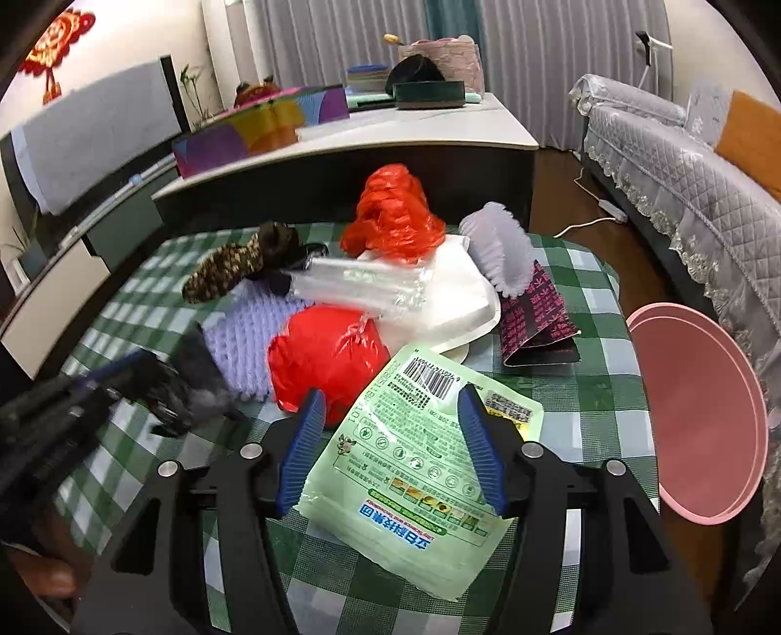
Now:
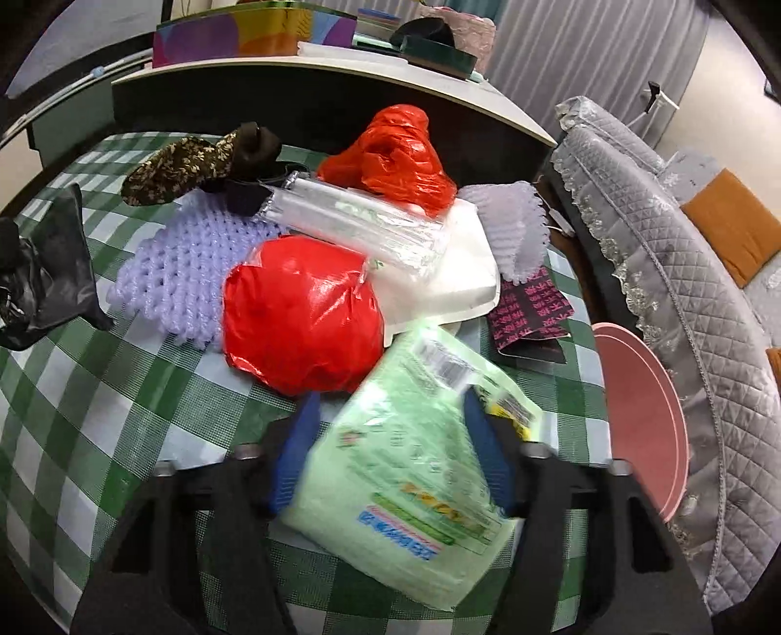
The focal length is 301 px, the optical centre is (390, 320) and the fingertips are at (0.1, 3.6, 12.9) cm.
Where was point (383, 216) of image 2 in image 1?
[379, 273]
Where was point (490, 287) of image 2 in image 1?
[483, 308]
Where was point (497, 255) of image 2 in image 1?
[490, 276]
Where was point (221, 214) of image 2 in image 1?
[267, 297]
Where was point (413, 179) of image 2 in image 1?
[390, 237]
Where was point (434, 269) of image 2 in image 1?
[425, 307]
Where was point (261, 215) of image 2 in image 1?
[290, 294]
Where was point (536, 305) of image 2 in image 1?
[536, 312]
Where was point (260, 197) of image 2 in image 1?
[287, 281]
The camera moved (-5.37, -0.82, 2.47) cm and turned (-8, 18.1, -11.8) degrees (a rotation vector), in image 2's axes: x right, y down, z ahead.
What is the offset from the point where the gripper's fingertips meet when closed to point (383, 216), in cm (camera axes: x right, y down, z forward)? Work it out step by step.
Match in image 1: (379, 273)
Lens distortion: small
With the camera's turn undone = (379, 273) rotated by (8, -18.1, 11.8) degrees = (294, 213)
Shift in x = 294 - 383 = -89 px
Pixels from centre = 294 - 390 = -96 px
Depth = (focal length · move right - pixels from centre · move ahead) / shift = (301 · (-5.37) - (-96) · 2.47) / (-89) = (-1616.37 - (-237.12)) / (-89) = -1379.25 / (-89) = 15.5 cm
Right of the camera ≈ -0.3 cm
Down from the camera ≈ -5.6 cm
Offset = (right, down, depth) - fingertips = (-0.3, -5.6, 15.5) - (0.1, 3.6, 12.9) = (-0.4, -9.2, 2.6) cm
Between the fingers? no
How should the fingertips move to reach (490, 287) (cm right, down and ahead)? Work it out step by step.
Match in image 1: (483, 308)
Lens distortion: small
With the camera's turn undone = (483, 308) rotated by (8, -18.1, 11.8) degrees = (391, 276)
Shift in x = 391 - 490 = -99 px
Pixels from centre = 391 - 390 = 1 px
Depth = (focal length · move right - pixels from centre · move ahead) / shift = (301 · (-5.37) - 1 · 2.47) / (-99) = (-1616.37 - 2.47) / (-99) = -1618.84 / (-99) = 16.4 cm
Right of the camera ≈ 5.7 cm
Down from the camera ≈ -1.9 cm
Offset = (right, down, depth) - fingertips = (5.7, -1.9, 16.4) - (0.1, 3.6, 12.9) = (5.6, -5.5, 3.5) cm
Between the fingers? no
